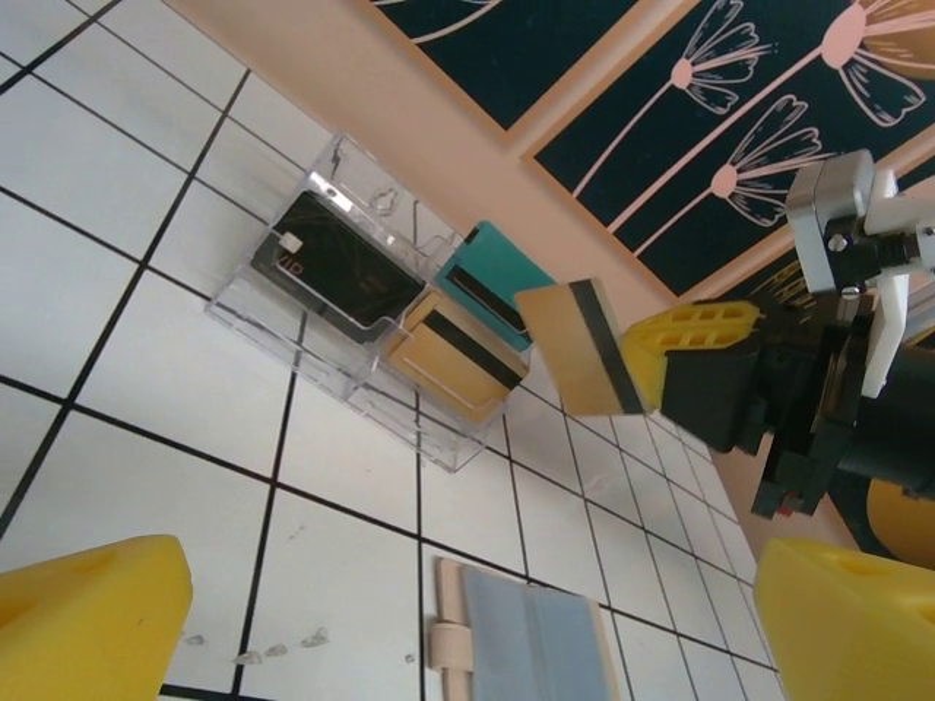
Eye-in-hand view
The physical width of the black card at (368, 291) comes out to 6 centimetres.
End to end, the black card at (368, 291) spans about 9 centimetres.
